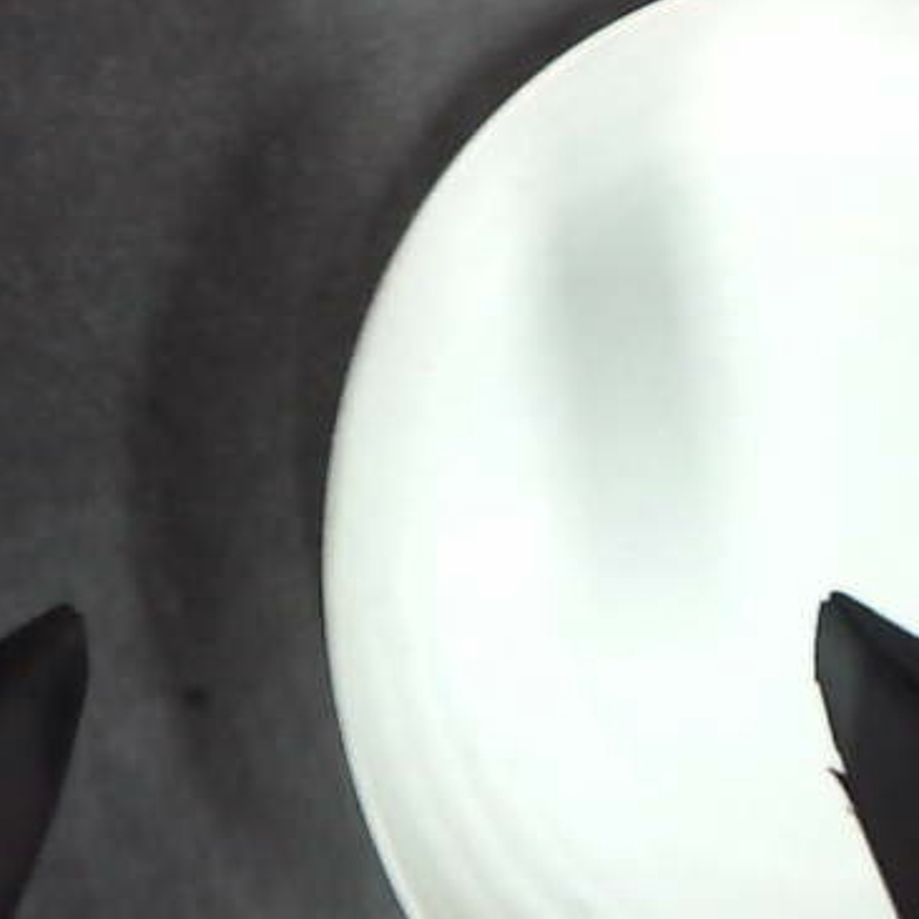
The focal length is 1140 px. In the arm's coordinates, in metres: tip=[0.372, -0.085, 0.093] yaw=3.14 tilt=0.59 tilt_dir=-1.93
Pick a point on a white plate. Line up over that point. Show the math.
White plate: pixel (829, 282)
Where the gripper would land: (385, 616)
Gap right in the image ≈ 0.089 m
Gap up in the image ≈ 0.060 m
Image right, in the arm's axes = (cos(yaw), sin(yaw)) = (cos(3.14), sin(3.14)) = (-1.000, 0.002)
Image up, in the arm's axes = (-sin(yaw), cos(yaw)) = (-0.002, -1.000)
Move = gap right × image right + gap up × image up = 0.089 × (-1.000, 0.002) + 0.060 × (-0.002, -1.000) = (-0.089, -0.060) m
New position = tip + move = (0.372, -0.085) + (-0.089, -0.060) = (0.283, -0.145) m
Distance to move = √((-0.089)² + (-0.060)²) = 0.107 m
Lined up before the move (within 0.02 m)? 0.107 ≥ 0.02, so no
